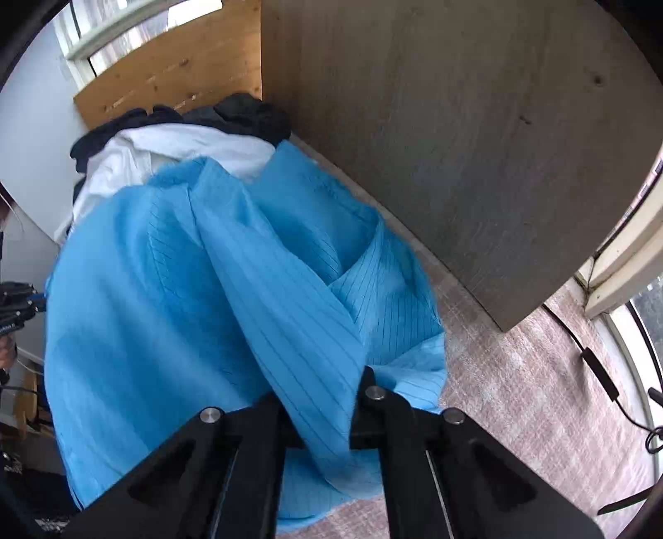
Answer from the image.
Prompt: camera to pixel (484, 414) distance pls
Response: around 182 millimetres

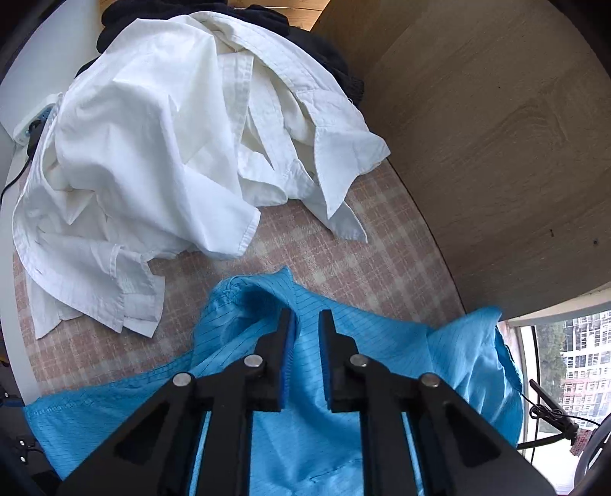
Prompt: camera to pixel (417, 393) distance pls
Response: around 62 millimetres

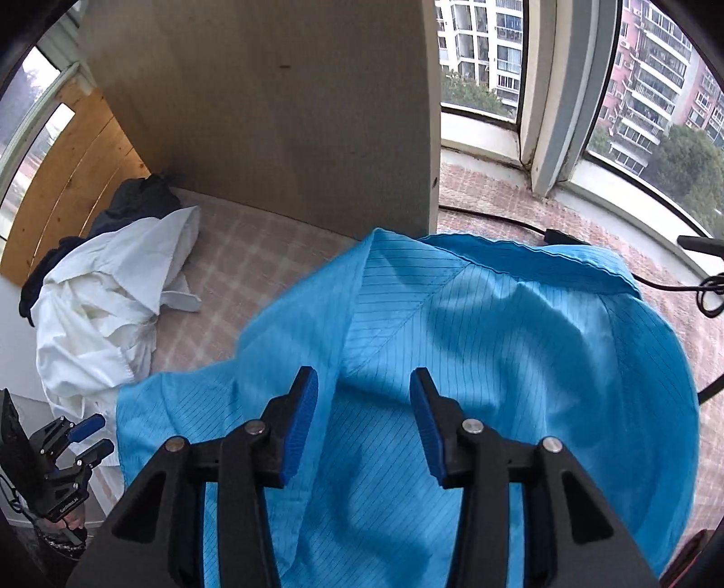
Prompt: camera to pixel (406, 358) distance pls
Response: around 156 millimetres

